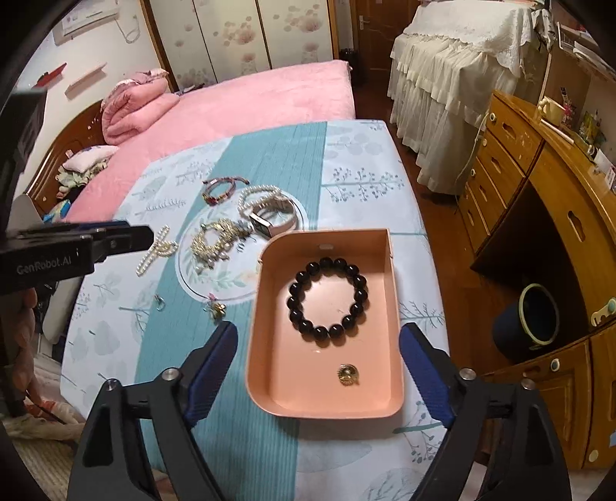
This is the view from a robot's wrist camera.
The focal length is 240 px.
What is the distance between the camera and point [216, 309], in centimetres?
25.5 centimetres

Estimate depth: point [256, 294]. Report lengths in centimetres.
21.3 centimetres

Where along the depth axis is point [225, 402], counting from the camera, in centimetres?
20.4 centimetres

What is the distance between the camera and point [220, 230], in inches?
12.7 inches

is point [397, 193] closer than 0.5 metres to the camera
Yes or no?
Yes

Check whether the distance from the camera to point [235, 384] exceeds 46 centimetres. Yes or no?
No

